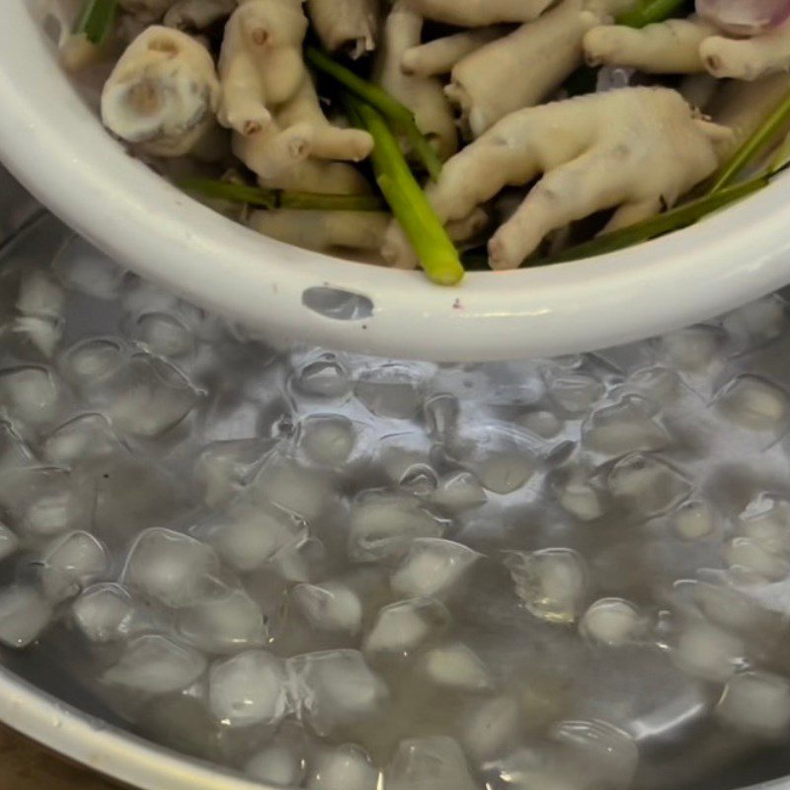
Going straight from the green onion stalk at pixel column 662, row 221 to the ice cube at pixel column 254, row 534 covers 6.2 inches.
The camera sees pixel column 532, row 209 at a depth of 17.0 inches.
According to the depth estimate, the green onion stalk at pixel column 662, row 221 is 17.6 inches from the camera.
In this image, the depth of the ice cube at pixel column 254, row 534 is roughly 20.2 inches.
